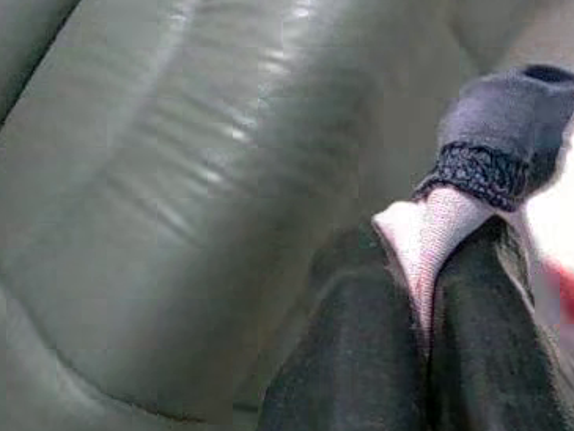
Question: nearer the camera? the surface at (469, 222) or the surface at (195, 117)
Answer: the surface at (469, 222)

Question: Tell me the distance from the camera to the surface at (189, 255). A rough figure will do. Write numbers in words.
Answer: twenty-four inches

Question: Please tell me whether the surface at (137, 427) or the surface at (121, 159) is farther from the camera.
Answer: the surface at (121, 159)

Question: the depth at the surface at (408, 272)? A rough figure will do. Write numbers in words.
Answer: three inches

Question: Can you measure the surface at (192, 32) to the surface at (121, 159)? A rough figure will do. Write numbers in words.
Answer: six inches

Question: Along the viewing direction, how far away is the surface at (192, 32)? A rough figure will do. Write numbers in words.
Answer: twenty-nine inches

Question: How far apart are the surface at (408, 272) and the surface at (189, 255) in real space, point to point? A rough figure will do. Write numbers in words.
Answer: twenty-one inches

